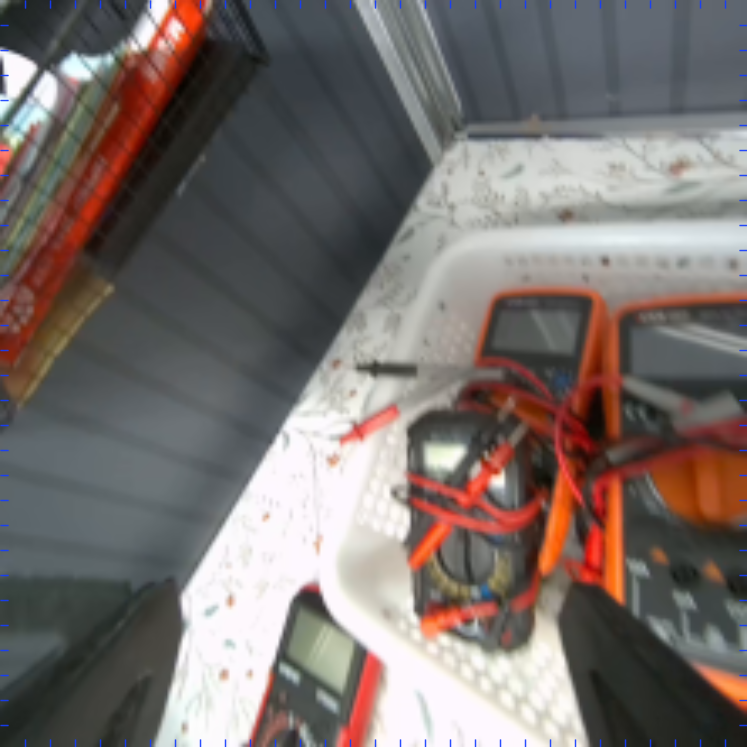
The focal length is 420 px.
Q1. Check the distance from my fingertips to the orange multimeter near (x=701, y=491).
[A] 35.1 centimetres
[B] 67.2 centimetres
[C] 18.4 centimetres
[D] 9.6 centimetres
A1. C

